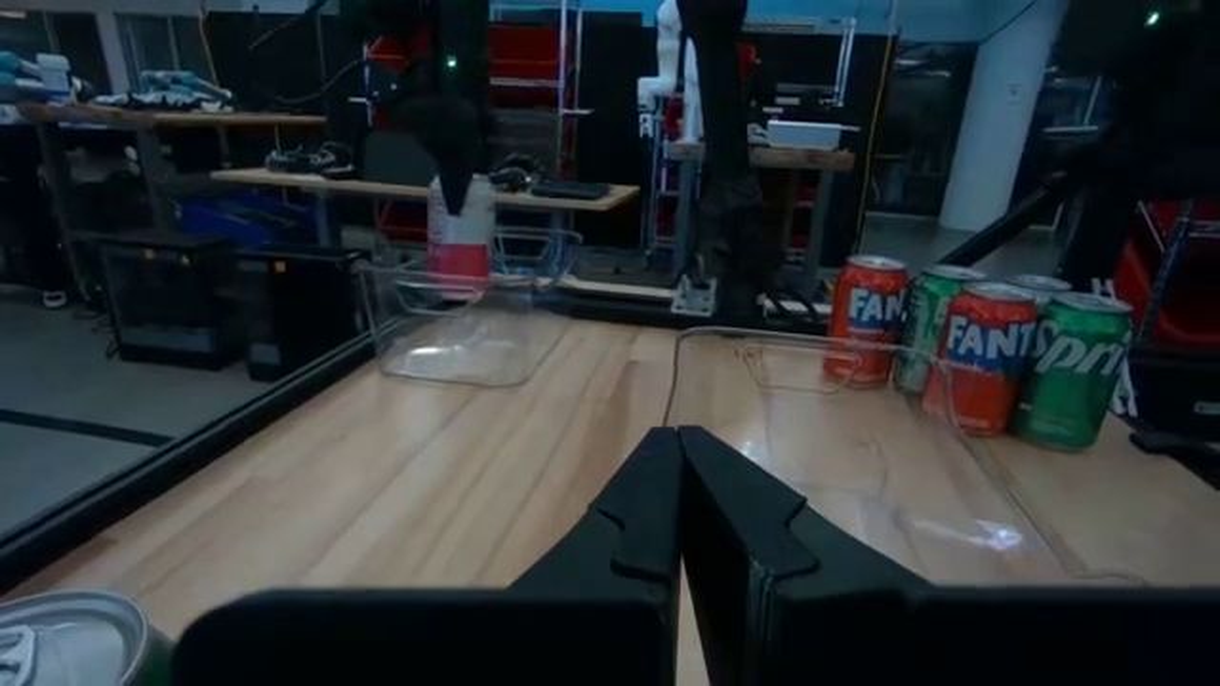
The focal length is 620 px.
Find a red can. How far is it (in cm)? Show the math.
Location: (988, 330)
Opposite edges: (961, 428), (1002, 283)
Apparent size = √((1002 - 961)² + (428 - 283)²) = 151 px
True size ≈ 12.6 cm
Distance = focal length × true size / apparent size = 620 × 12.6 / 151 = 51.7 cm
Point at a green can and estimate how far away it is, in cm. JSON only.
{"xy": [1081, 340], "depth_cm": 47.6}
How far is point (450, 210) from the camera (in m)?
0.587
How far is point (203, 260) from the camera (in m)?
2.559
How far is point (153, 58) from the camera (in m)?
3.811
